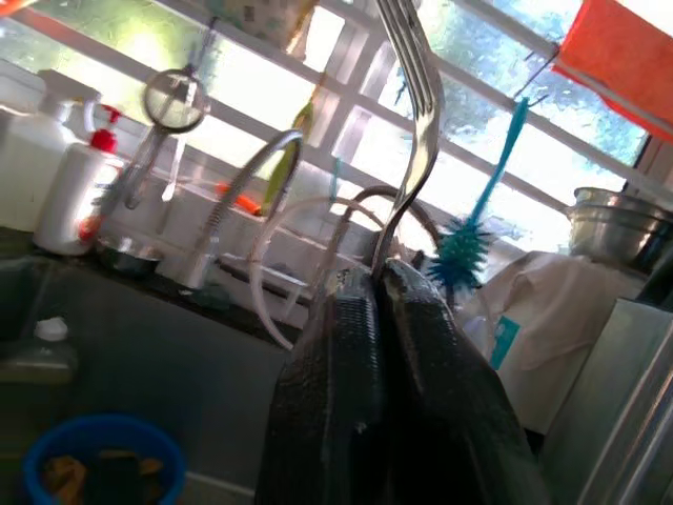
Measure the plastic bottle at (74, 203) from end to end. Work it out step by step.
True size ≈ 16.3 cm
Endpoints: (56, 252), (104, 129)
Apparent size = √((104 - 56)² + (252 - 129)²) = 132 px
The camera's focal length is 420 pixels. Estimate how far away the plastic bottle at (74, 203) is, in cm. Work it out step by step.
Depth = focal length × true size / apparent size = 420 × 16.3 / 132 = 51.9 cm
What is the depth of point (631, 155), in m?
0.755
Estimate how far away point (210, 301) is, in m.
0.560
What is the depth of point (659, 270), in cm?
44.1
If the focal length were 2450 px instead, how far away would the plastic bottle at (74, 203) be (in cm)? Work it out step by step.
Depth = focal length × true size / apparent size = 2450 × 16.3 / 132 = 302.5 cm
